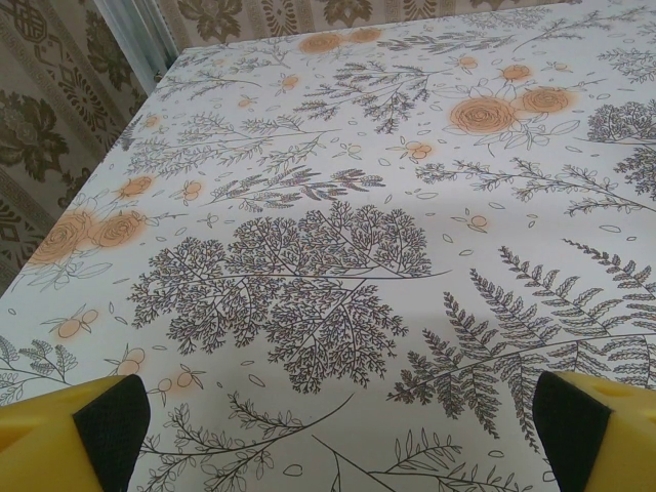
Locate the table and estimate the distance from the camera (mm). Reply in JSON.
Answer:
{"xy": [338, 256], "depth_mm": 204}

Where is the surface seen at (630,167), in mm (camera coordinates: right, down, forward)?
(158, -42, 208)

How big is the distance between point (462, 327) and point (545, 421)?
80 millimetres

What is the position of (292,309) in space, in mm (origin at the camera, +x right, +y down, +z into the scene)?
(-18, 29, 189)

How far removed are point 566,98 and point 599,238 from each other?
0.382 ft

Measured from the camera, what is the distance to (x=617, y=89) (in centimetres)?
25.0

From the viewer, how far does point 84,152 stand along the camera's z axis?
1.189ft

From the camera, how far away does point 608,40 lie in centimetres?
28.8

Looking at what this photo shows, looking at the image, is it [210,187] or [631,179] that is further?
[210,187]

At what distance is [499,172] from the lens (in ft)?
0.729

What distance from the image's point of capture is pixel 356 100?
293 mm

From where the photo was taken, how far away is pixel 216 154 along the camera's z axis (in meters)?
0.280

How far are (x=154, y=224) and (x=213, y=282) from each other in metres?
0.068

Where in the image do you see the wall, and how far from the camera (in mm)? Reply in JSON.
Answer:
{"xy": [62, 112], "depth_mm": 341}

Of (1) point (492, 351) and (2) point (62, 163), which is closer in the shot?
(1) point (492, 351)

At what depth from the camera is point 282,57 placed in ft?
1.174

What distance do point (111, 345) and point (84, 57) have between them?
12.12 inches

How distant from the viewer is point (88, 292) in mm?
218

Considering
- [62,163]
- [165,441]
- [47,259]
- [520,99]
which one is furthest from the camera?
[62,163]
